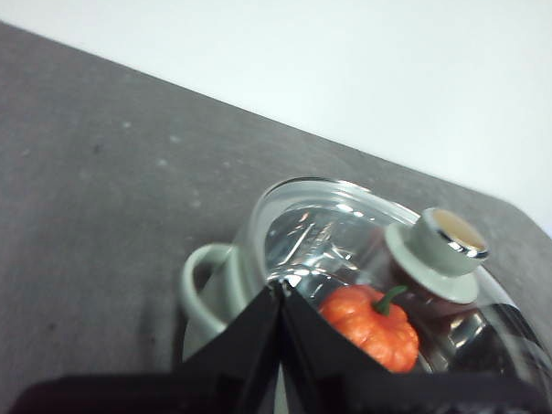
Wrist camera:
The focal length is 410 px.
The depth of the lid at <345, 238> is 38.1cm.
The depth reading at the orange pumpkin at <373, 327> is 29.4cm.
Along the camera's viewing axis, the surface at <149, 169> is 50.6cm out.
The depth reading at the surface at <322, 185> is 35.3cm.
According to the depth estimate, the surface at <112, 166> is 47.9cm from the camera.
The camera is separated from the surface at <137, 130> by 56.4cm.
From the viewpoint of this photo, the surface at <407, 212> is 38.2cm away.
